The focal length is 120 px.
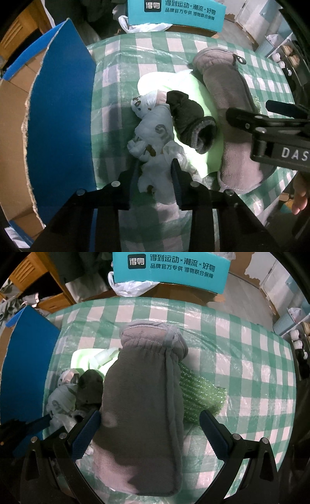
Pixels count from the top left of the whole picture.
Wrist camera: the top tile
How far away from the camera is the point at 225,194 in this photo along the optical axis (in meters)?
0.063

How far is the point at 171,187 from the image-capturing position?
110 mm

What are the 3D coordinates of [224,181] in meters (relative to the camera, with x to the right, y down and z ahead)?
(0.083, 0.060, 0.114)

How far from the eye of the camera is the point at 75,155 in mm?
104

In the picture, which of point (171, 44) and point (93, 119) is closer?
point (93, 119)

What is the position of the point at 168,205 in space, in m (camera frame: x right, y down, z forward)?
(0.020, 0.102, 0.138)

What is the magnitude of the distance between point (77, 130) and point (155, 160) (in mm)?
94

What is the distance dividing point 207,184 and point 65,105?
20.7 centimetres

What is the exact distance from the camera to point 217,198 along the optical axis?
0.212ft

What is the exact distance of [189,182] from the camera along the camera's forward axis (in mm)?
80

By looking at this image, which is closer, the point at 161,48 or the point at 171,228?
the point at 171,228

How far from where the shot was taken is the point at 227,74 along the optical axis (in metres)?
0.123

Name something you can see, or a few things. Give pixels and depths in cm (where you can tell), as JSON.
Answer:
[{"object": "white printed cloth", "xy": [155, 135], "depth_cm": 12.1}, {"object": "pale green cloth", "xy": [205, 108]}]

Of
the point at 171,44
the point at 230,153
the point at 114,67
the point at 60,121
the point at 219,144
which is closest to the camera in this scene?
the point at 60,121

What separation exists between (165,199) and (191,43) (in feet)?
0.877

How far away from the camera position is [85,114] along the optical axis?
5.41 inches

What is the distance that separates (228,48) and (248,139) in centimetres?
22.9

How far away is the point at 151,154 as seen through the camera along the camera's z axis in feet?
0.402
